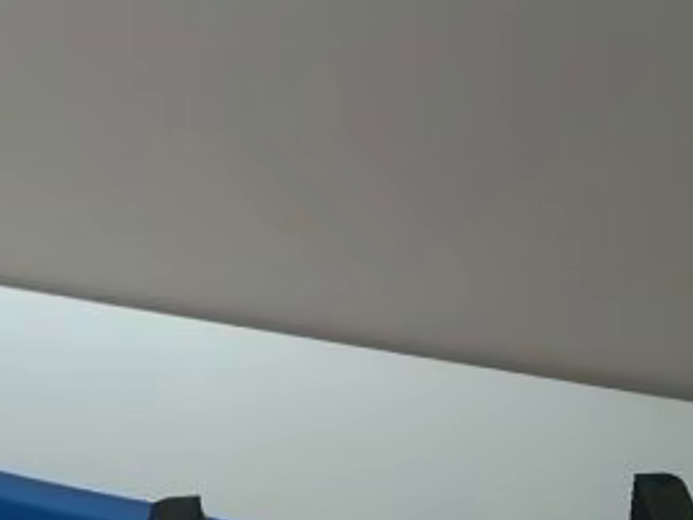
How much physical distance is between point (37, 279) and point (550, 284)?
346 mm

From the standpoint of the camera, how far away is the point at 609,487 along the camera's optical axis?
19.52 inches

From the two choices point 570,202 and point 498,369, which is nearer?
point 570,202

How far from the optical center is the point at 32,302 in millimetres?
674

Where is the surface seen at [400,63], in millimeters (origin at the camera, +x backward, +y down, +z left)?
(-558, -109, -30)

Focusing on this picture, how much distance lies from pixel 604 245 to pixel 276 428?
20.5 centimetres

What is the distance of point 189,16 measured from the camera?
58.8 cm

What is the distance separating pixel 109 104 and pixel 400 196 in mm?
190

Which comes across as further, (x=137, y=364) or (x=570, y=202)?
(x=137, y=364)

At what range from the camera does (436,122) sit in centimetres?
56.4

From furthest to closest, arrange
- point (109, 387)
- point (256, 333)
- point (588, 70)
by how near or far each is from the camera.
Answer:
point (256, 333)
point (109, 387)
point (588, 70)

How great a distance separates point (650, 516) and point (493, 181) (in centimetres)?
42.1

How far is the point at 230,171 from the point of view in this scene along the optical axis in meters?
0.618

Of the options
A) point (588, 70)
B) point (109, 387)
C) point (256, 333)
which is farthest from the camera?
point (256, 333)

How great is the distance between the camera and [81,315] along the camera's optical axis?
659mm

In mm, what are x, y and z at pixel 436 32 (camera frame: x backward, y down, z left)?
(-545, -123, -49)

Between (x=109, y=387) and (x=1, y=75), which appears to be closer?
(x=109, y=387)

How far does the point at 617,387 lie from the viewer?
58.7cm

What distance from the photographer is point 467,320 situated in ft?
1.982

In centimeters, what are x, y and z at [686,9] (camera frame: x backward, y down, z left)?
(-49.8, -12.5, -17.0)

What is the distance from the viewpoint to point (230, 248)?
638 mm

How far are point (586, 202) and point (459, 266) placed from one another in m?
0.084

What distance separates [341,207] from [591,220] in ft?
0.479
